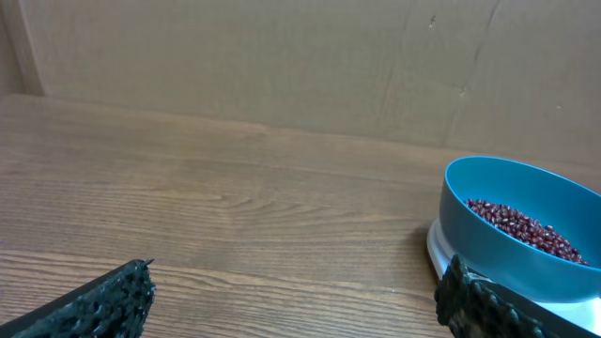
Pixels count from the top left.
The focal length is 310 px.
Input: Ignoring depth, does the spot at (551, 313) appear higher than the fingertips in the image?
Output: No.
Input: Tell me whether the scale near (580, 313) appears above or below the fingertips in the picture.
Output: In the picture, the scale near (580, 313) is below the fingertips.
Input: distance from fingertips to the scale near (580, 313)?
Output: The scale near (580, 313) is located 13.1 in from the end effector's fingertips.
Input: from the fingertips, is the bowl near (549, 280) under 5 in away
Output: no
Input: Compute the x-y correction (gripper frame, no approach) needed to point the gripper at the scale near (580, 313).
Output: To center the scale near (580, 313) on the tool axis, the gripper moves 10.2 in to the right and 6.6 in down.
